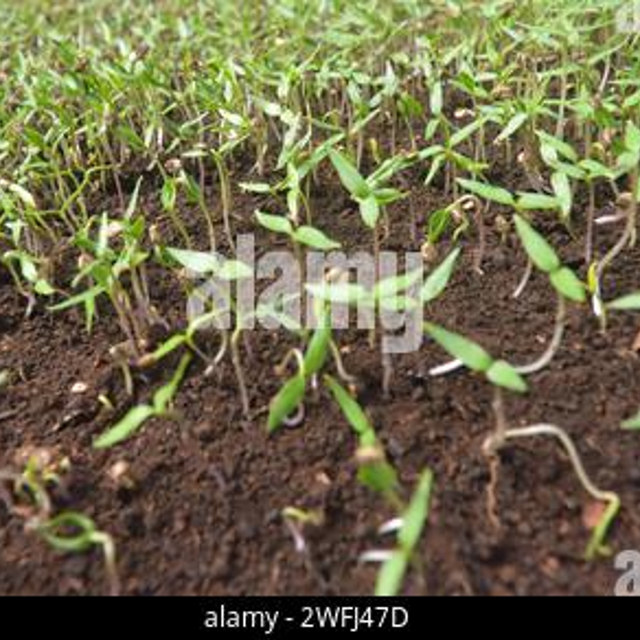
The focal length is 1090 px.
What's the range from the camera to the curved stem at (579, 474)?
I'd estimate 8 inches.
